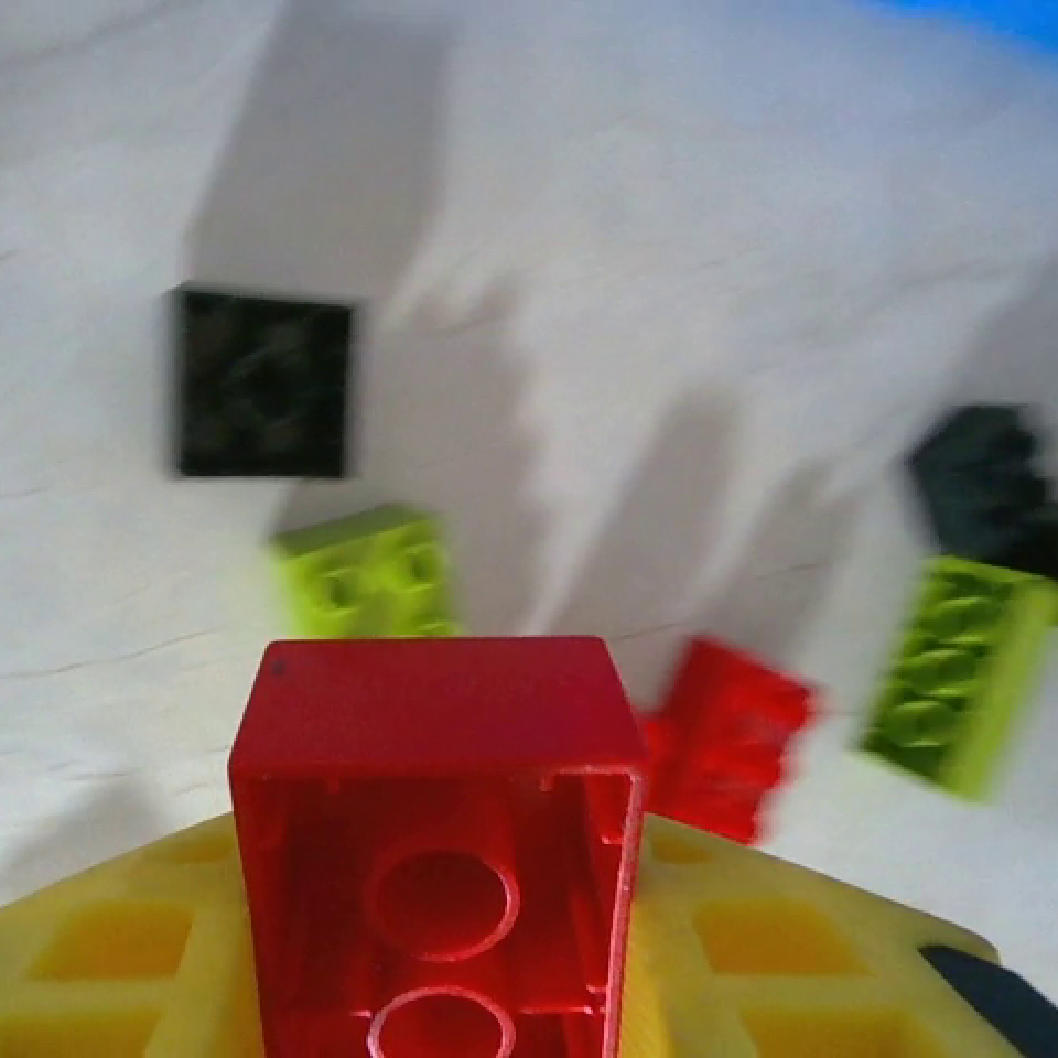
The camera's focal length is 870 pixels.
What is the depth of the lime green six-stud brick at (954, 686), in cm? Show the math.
Physical size ≈ 6.2 cm
Endpoints: (915, 775), (1007, 572)
Size in the image = √((1007 − 915)² + (775 − 572)²) = 223 px
Distance = focal length × physical size / size in the image = 870 × 6.2 / 223 = 24.2 cm
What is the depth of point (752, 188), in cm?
20.9
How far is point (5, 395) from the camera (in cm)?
15.4
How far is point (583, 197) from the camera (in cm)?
19.2
